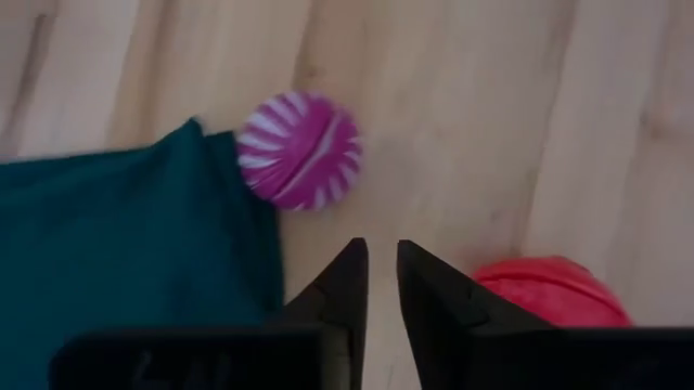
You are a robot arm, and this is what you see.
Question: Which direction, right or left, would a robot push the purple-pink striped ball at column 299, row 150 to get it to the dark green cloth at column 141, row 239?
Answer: Left

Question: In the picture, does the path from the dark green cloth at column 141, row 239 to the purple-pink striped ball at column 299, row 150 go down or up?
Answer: Up

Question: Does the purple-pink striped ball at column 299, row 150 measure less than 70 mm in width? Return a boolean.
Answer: True

